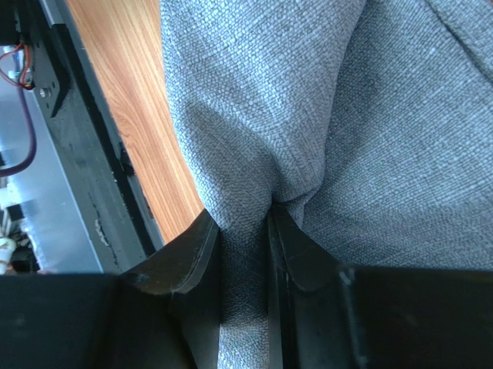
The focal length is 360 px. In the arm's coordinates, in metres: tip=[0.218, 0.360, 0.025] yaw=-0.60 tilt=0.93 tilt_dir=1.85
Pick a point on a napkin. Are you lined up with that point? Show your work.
Napkin: at (397, 116)
Going straight down, the gripper lands at: (267, 196)
Gap right in the image ≈ 0.053 m
Gap up in the image ≈ 0.043 m
Image right, in the arm's axes = (cos(yaw), sin(yaw)) = (cos(-0.60), sin(-0.60)) = (0.825, -0.565)
Image up, in the arm's axes = (-sin(yaw), cos(yaw)) = (0.565, 0.825)
Move = gap right × image right + gap up × image up = 0.053 × (0.825, -0.565) + 0.043 × (0.565, 0.825) = (0.068, 0.006) m
Target = tip + move = (0.218, 0.360) + (0.068, 0.006) = (0.286, 0.366) m
Length of the move = √(0.068² + 0.006²) = 0.068 m
Lined up (within 0.02 m)? 0.068 ≥ 0.02, so no
